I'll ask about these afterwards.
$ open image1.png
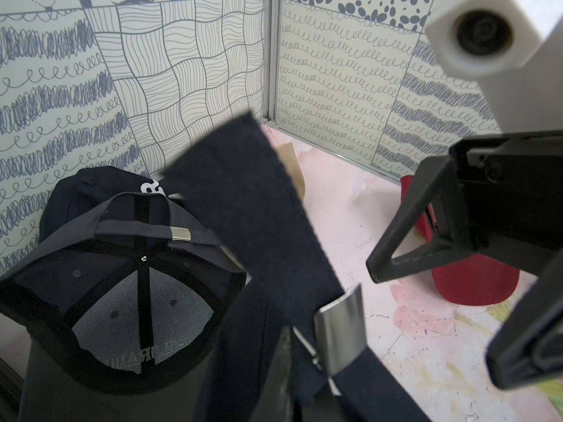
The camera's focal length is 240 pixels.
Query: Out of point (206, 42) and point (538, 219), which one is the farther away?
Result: point (206, 42)
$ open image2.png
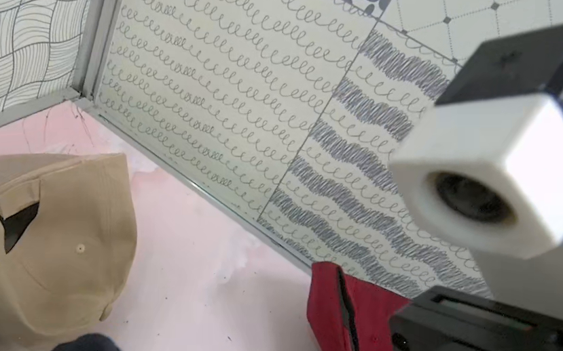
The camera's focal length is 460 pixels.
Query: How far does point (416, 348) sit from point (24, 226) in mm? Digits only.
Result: 330
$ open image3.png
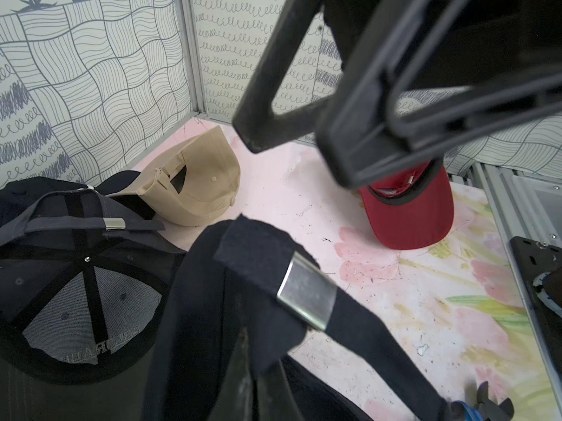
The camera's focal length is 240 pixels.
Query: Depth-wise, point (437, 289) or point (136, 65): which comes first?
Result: point (437, 289)
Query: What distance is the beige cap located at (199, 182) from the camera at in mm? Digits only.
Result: 431
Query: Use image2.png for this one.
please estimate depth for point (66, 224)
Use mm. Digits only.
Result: 387
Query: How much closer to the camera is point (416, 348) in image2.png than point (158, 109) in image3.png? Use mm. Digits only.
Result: 393
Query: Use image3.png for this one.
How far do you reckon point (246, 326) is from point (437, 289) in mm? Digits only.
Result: 383
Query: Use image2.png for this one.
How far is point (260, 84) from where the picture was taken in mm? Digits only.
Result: 637
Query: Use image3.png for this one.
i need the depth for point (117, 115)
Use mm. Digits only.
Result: 456
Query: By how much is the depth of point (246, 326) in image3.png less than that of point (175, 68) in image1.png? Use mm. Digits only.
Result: 354
